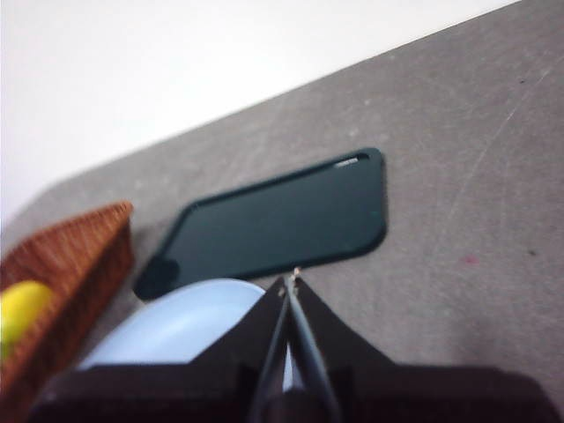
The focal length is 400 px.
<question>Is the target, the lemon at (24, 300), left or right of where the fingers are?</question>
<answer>left</answer>
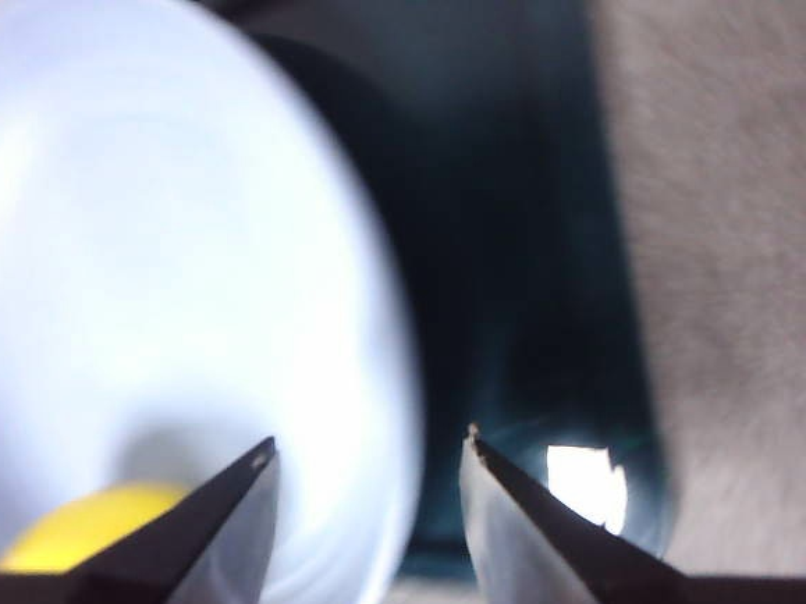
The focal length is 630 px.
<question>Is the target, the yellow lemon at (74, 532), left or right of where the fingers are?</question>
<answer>left</answer>
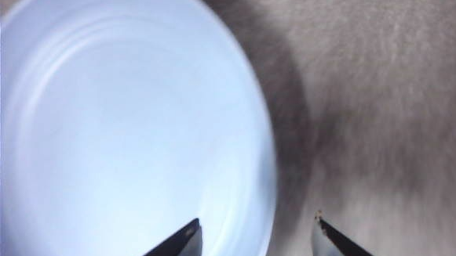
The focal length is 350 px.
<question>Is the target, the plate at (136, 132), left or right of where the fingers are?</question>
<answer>left</answer>
